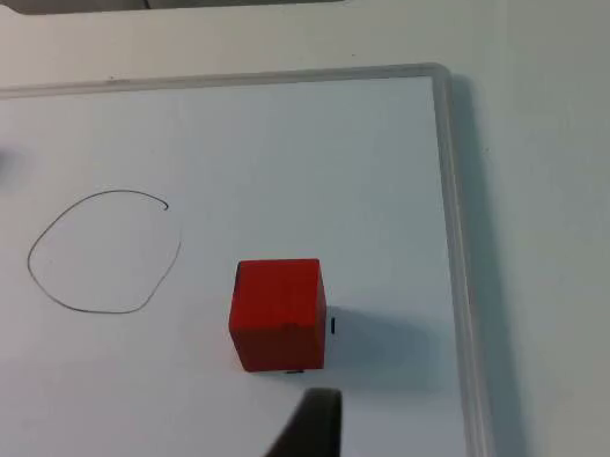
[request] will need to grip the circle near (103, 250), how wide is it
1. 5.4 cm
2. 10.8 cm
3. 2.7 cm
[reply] 2.
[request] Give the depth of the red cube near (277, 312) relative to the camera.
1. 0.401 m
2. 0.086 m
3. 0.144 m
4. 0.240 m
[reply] 1.
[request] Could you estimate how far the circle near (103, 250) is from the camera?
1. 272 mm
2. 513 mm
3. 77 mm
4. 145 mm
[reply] 2.
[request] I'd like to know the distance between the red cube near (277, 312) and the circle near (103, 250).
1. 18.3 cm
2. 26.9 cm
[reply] 1.
